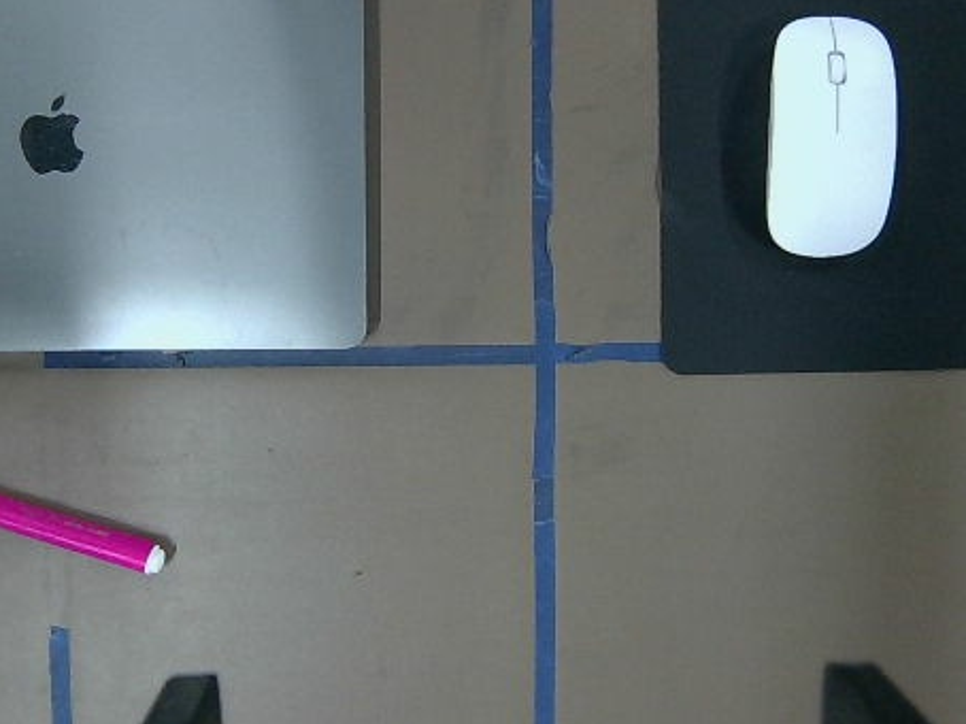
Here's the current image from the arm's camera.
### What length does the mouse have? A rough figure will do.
Around 11 cm

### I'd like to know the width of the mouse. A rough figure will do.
Around 6 cm

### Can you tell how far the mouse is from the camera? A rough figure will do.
Around 46 cm

